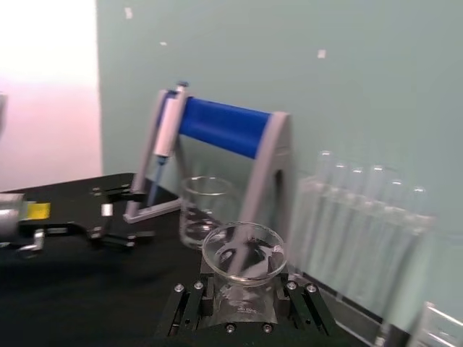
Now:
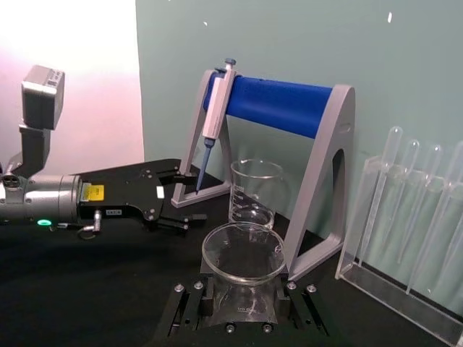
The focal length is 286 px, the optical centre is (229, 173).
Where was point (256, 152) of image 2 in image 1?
[209, 169]
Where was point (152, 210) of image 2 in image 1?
[97, 228]
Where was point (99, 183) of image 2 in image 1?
[44, 201]
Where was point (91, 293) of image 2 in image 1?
[30, 314]
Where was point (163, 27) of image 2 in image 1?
[122, 43]
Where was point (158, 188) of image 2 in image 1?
[105, 206]
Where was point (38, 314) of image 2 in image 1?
out of view
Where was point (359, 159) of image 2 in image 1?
[300, 178]
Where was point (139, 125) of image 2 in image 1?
[95, 138]
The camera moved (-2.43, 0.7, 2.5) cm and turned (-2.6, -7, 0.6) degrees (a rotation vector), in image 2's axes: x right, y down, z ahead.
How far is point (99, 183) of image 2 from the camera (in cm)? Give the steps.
In image 1: (44, 201)
Lens distortion: small
Without the rotation = (44, 201) rotated by (2.6, 7, -0.6) degrees = (91, 188)
Shift in x = 91 − 99 = -8 px, too small to triangulate
Estimated depth ≈ 35.0 cm
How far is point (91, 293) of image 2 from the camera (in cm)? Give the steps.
In image 1: (30, 314)
Lens distortion: small
Without the rotation = (30, 314) rotated by (2.6, 7, -0.6) degrees = (83, 291)
Shift in x = 83 − 91 = -8 px, too small to triangulate
Estimated depth ≈ 36.4 cm
